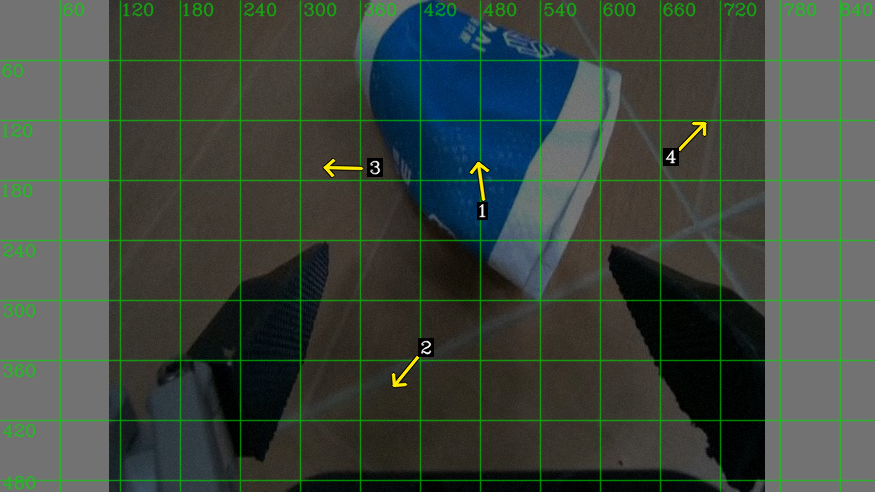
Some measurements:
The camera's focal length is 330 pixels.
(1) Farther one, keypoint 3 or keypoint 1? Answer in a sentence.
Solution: Ranking keypoint 3 and keypoint 1 by depth, the farther comes out as keypoint 3.
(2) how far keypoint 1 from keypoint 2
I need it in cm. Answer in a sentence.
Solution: The real-world distance between keypoint 1 and keypoint 2 is approximately 8 cm.
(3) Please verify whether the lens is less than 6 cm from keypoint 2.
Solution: No.
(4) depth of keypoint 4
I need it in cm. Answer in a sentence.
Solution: From the lens, keypoint 4 is about 18 cm away.
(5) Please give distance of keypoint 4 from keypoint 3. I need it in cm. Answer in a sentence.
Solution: In the real scene, keypoint 4 and keypoint 3 are separated by 21 cm, point to point.
